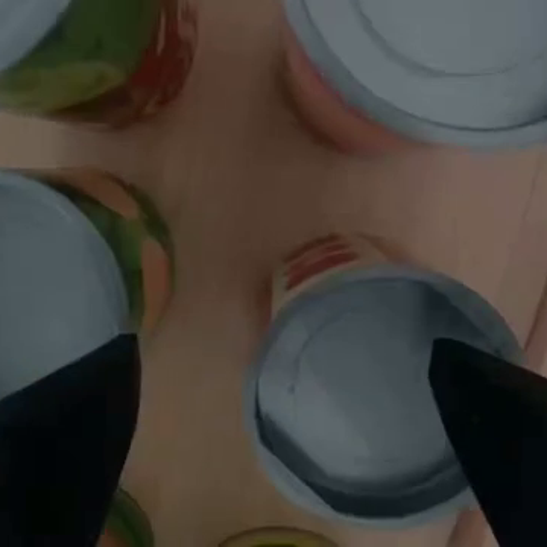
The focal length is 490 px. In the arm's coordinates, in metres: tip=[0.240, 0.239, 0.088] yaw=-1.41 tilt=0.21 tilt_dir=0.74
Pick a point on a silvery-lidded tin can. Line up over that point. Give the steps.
Silvery-lidded tin can: pixel (374, 386)
Spot straight below the gripper: (300, 353)
Gap right in the picture: about 0.018 m
Gap up in the picture: about -0.009 m
Picture right, in the arm's axes = (cos(yaw), sin(yaw)) = (cos(-1.41), sin(-1.41)) = (0.160, -0.987)
Picture up, in the arm's axes = (-sin(yaw), cos(yaw)) = (0.987, 0.160)
Move = gap right * picture right + gap up * picture up = 0.018 * (0.160, -0.987) + (-0.009) * (0.987, 0.160) = (-0.006, -0.019) m
Target = tip + move = (0.240, 0.239) + (-0.006, -0.019) = (0.234, 0.220) m
Length of the move = sqrt((-0.006)^2 + (-0.019)^2) = 0.01992 m
Lined up before the move (within 0.02 m)? 0.01992 < 0.02, so yes
